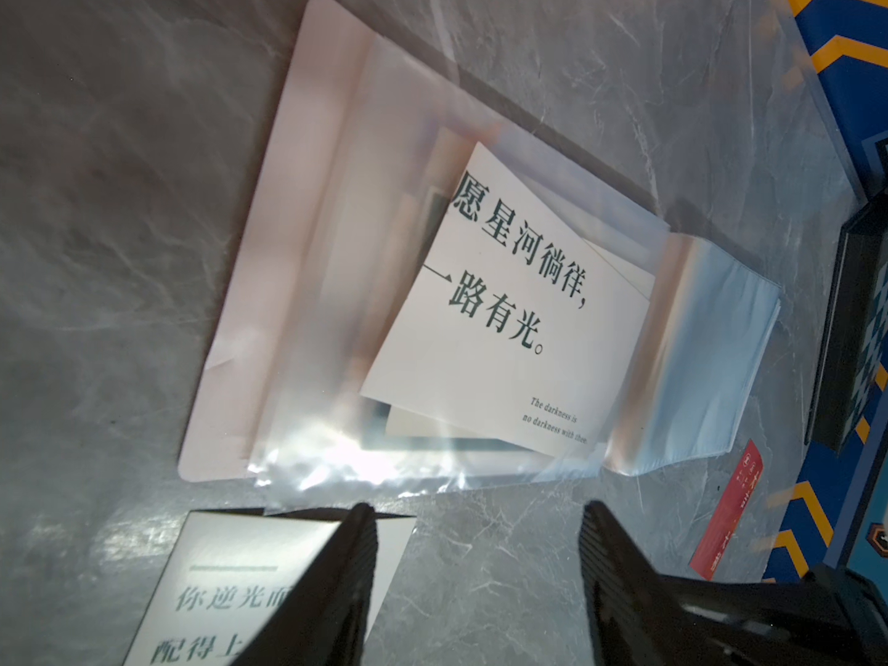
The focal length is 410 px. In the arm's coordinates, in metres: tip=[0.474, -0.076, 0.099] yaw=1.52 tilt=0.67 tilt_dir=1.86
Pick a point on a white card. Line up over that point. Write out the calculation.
White card: pixel (517, 374)
Going straight down, the gripper lands at: (372, 403)
Offset right in the picture ≈ 0.064 m
Offset up in the picture ≈ -0.008 m (as if seen from straight overhead; perspective puts the point's pixel above the landing spot)
Picture right, in the arm's axes = (cos(yaw), sin(yaw)) = (cos(1.52), sin(1.52)) = (0.051, 0.999)
Picture up, in the arm's axes = (-sin(yaw), cos(yaw)) = (-0.999, 0.051)
Move = offset right × picture right + offset up × picture up = 0.064 × (0.051, 0.999) + (-0.008) × (-0.999, 0.051) = (0.011, 0.064) m
Goal = tip + move = (0.474, -0.076) + (0.011, 0.064) = (0.485, -0.012) m
Distance to move = √(0.011² + 0.064²) = 0.065 m
Lined up before moving (within 0.02 m)? 0.065 ≥ 0.02, so no
